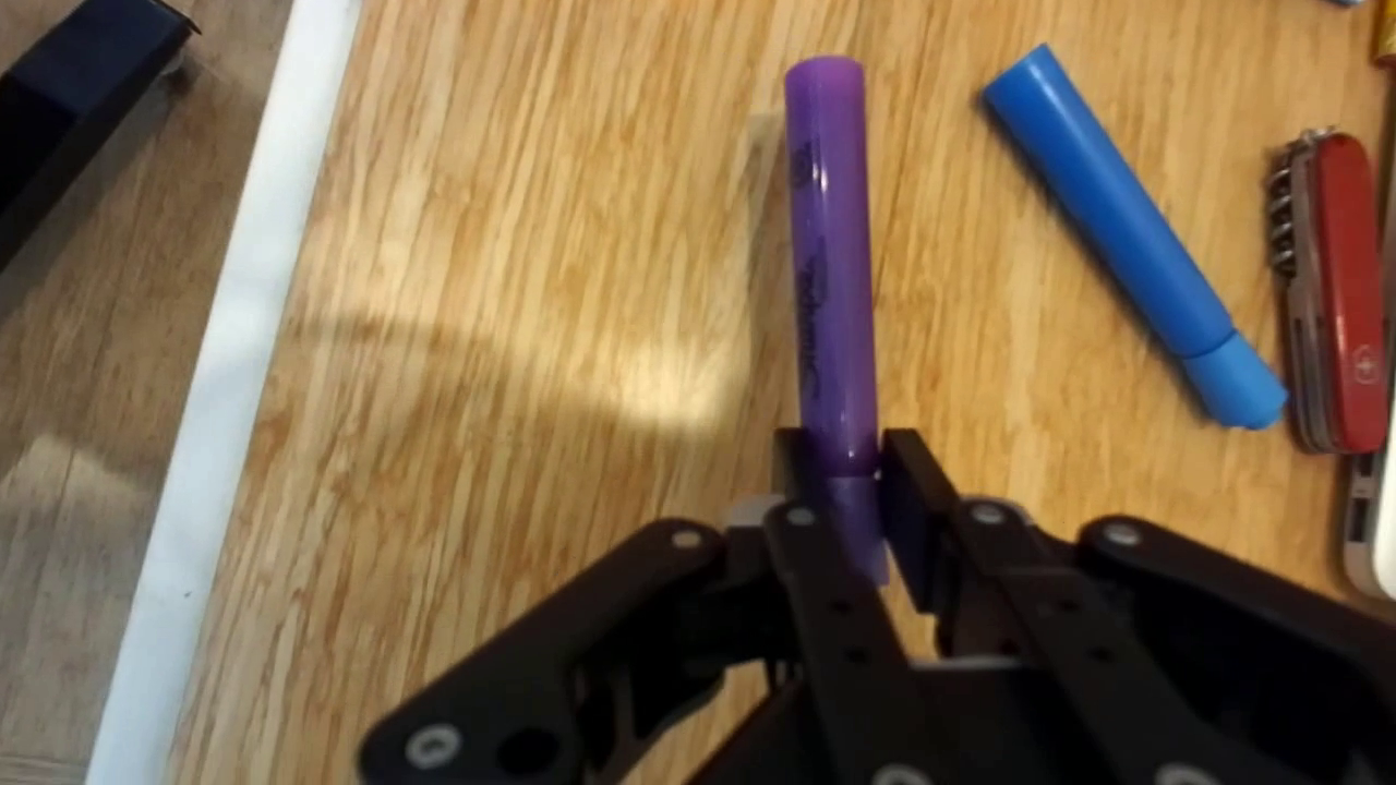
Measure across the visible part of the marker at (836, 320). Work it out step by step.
True size ≈ 1.6 cm
Opposite edges: (797, 323), (872, 319)
Size in the image = sqrt((872 - 797)^2 + (323 - 319)^2) = 75 px
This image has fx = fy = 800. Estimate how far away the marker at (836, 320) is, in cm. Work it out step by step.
Distance = focal length * true size / size in the image = 800 * 1.6 / 75 = 17.1 cm
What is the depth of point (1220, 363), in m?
0.22
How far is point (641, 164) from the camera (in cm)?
19.9
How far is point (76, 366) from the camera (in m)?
0.86
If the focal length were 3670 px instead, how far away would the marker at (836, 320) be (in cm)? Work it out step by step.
Distance = focal length * true size / size in the image = 3670 * 1.6 / 75 = 78.3 cm
